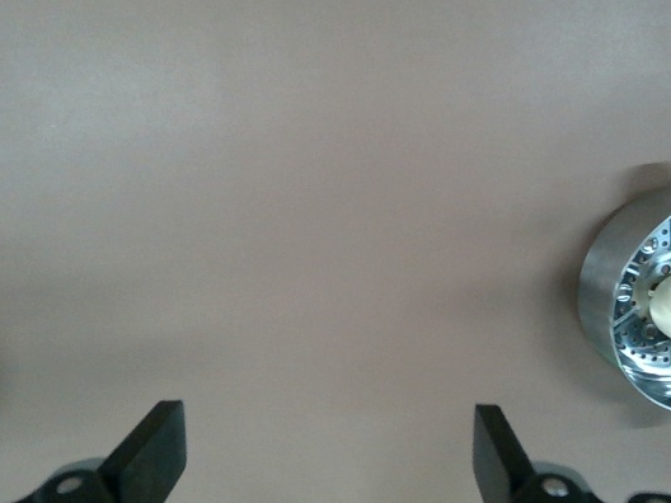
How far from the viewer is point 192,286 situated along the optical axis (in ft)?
1.830

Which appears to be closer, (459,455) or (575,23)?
(575,23)

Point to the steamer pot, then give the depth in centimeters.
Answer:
(619, 263), 46.2 centimeters

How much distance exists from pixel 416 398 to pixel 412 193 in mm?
243

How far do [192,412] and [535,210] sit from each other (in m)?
0.458

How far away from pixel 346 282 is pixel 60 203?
1.045ft

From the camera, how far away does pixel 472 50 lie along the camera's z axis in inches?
19.18

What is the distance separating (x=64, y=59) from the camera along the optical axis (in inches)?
19.90

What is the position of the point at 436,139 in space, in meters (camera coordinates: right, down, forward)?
(0.107, -0.119, 0.510)

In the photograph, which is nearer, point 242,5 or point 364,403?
point 242,5

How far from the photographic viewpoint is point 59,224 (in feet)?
1.794

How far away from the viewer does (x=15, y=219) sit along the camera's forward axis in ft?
1.794

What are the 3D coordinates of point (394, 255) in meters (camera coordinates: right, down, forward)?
(0.066, 0.005, 0.541)

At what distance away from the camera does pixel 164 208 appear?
0.538 metres

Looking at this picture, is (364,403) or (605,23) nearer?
(605,23)

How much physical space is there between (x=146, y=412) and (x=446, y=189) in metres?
0.433

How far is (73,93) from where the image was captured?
51.3 centimetres

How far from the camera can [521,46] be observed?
1.589 ft
